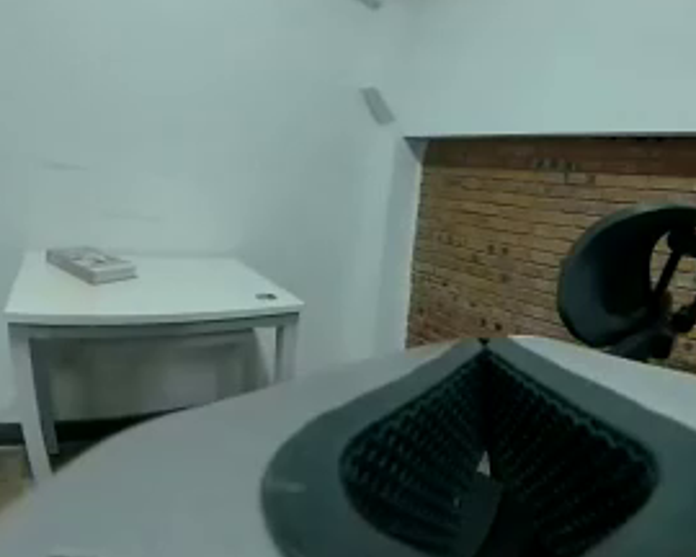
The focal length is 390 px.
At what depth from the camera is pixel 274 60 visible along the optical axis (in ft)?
5.332

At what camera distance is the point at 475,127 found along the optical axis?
160.0 cm

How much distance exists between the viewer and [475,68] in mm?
1556

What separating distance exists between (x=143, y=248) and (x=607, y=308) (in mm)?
1634

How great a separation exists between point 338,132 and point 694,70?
163.9 centimetres

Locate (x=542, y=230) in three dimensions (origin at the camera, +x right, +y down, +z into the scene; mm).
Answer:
(816, -172, 1527)

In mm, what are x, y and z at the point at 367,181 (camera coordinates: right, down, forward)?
(92, -518, 2119)

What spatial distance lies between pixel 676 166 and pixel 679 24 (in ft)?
1.764

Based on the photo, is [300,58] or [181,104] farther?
[300,58]

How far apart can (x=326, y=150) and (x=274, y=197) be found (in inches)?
13.69

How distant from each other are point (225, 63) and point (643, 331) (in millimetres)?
1726

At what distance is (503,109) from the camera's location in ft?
4.816

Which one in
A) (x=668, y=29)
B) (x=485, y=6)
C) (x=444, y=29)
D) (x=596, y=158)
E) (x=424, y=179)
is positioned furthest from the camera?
(x=424, y=179)

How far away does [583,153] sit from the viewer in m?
1.323

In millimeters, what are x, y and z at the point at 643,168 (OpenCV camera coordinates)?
(1082, -352, 1135)

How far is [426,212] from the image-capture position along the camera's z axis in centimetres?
206.9

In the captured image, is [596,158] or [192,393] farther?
[192,393]

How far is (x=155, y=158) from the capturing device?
1.507 meters

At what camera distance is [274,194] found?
1840 millimetres

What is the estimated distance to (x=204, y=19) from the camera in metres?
1.404

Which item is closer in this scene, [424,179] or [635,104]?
[635,104]

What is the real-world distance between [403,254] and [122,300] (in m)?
1.414

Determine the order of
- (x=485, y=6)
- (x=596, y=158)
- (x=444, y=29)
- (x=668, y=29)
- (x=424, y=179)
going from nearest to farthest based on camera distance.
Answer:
1. (x=668, y=29)
2. (x=596, y=158)
3. (x=485, y=6)
4. (x=444, y=29)
5. (x=424, y=179)
